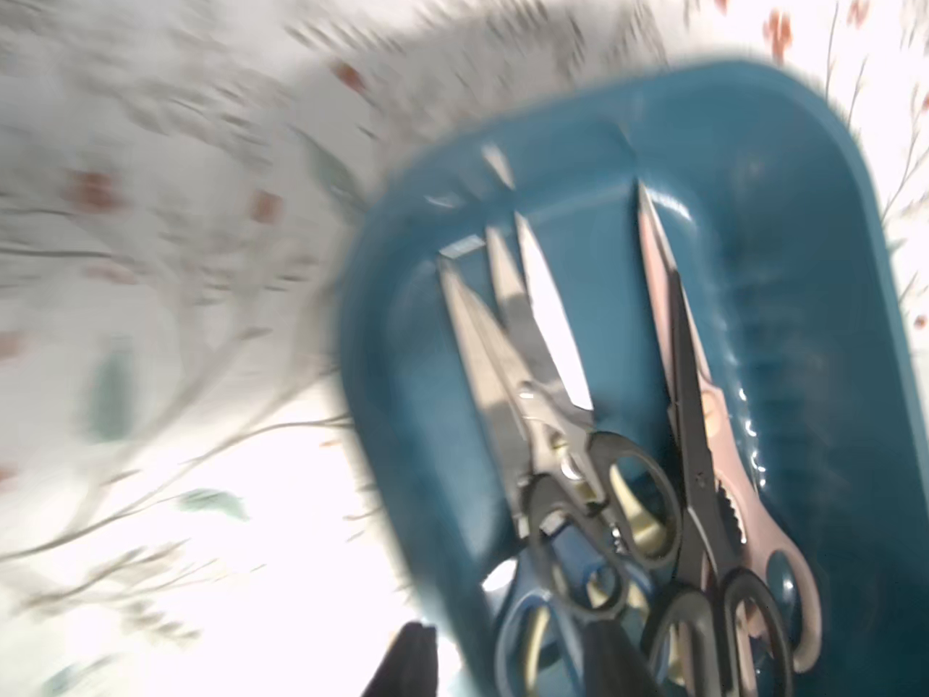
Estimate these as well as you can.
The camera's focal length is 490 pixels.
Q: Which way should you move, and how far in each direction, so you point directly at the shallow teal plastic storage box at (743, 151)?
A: 8.0 centimetres to the right, 7.5 centimetres up
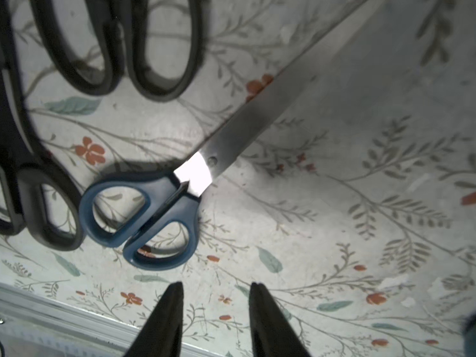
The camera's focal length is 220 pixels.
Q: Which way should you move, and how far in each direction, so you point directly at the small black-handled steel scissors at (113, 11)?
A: 3.8 centimetres to the left, 10.1 centimetres up
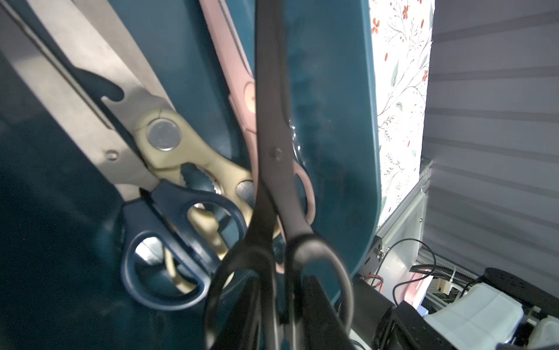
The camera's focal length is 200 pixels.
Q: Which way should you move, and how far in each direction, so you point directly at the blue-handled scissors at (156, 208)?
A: 6.2 centimetres to the left, 3.0 centimetres up
